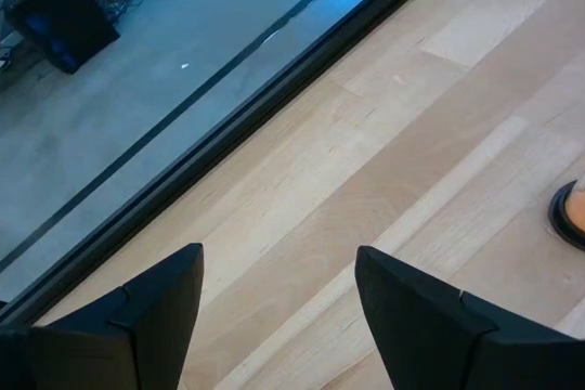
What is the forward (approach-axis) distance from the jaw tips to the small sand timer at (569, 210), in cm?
~8.4 cm.
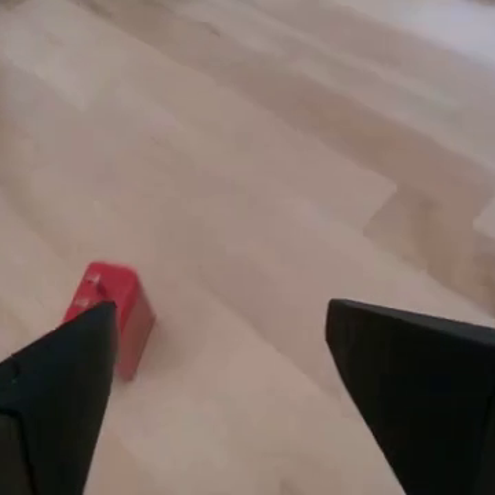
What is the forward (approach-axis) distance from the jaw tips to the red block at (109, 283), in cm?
~10.7 cm.
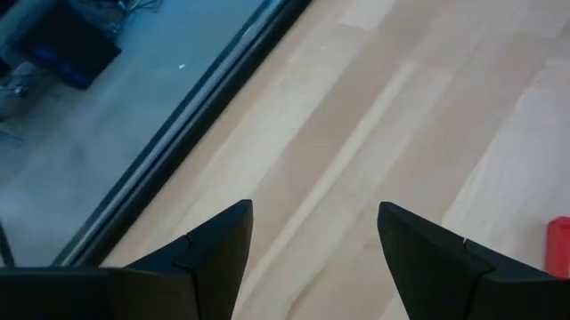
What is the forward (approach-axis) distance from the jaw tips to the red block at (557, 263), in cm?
~3.3 cm.
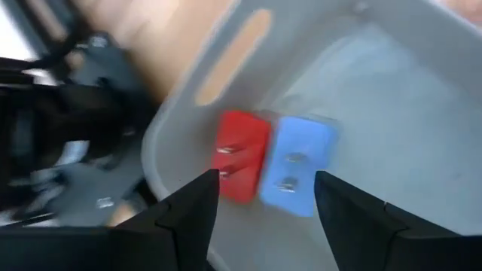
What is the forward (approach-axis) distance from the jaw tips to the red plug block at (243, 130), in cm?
~3.3 cm.
